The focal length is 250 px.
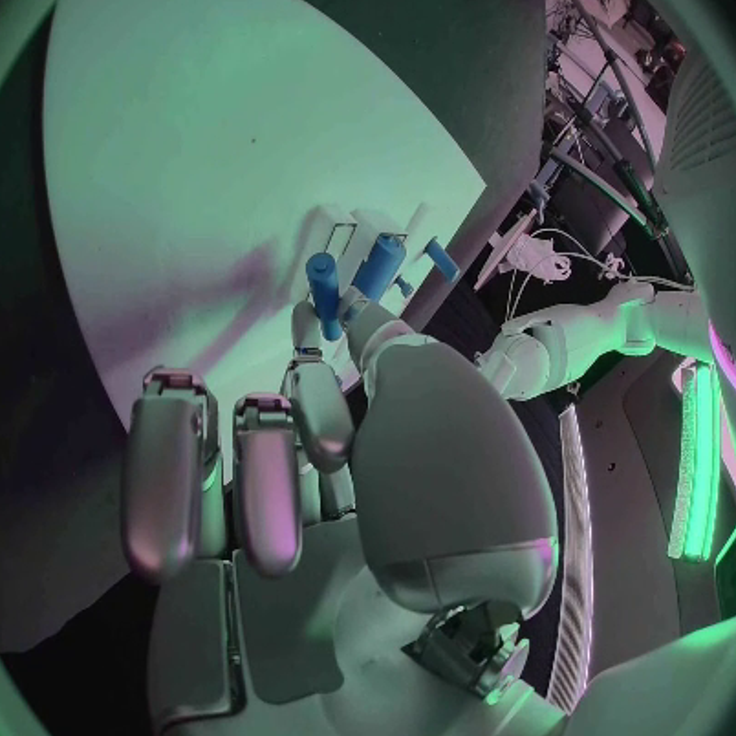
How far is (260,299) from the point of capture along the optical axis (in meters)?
0.129

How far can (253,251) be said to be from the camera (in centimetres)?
10.3

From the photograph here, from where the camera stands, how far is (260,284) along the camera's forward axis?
12.1cm

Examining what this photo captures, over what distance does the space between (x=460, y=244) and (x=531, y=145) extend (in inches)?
8.03

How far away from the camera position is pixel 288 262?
12.7cm

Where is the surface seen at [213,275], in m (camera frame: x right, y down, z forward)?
(-0.068, -0.033, 0.093)

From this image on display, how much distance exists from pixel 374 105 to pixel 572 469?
3.105 metres

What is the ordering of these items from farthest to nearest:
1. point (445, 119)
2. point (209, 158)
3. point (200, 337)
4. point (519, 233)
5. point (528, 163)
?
point (519, 233) → point (528, 163) → point (445, 119) → point (200, 337) → point (209, 158)

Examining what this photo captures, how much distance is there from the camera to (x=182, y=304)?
0.287ft

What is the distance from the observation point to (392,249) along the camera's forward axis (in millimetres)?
147

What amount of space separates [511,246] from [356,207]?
5.395 feet

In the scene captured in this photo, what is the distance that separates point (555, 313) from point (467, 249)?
0.690 feet

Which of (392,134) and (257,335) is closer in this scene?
(392,134)

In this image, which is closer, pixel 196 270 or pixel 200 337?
pixel 196 270

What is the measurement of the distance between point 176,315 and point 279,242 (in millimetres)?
56

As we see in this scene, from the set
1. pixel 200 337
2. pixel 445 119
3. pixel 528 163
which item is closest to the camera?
pixel 200 337

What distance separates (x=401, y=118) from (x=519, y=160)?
0.361 m

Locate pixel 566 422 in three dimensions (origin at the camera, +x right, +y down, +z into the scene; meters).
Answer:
(2.583, 0.544, 2.573)

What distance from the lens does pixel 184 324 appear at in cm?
9.5

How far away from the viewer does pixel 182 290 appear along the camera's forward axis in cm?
8.3

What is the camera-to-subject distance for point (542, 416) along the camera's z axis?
2.354 m

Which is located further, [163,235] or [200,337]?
[200,337]

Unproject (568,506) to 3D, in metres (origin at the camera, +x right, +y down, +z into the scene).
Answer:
(1.918, 1.034, 1.751)
